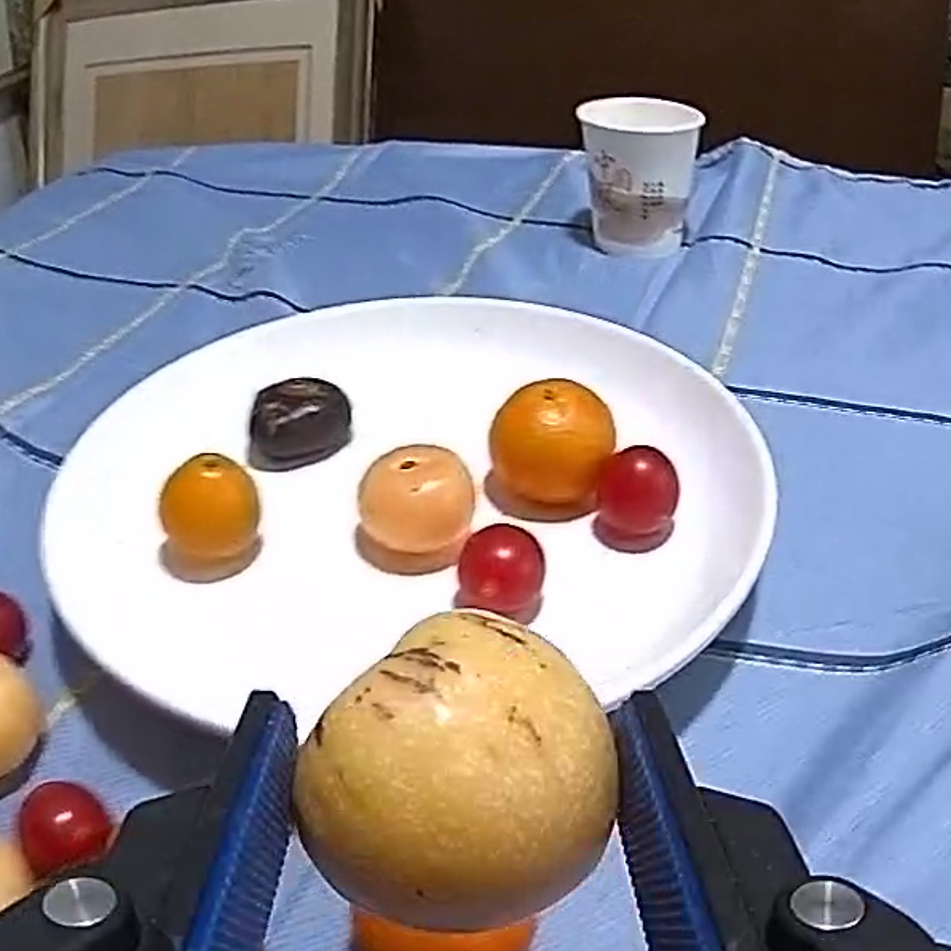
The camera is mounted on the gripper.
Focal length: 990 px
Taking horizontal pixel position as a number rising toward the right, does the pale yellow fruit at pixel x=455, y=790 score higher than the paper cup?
No
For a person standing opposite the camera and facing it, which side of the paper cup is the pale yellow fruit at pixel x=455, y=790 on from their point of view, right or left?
Right
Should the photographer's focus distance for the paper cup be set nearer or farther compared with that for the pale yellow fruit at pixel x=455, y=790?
Farther
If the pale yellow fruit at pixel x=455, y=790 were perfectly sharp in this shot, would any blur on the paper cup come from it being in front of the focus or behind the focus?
Behind the focus
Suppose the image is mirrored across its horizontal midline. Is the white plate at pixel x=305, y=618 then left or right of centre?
Left
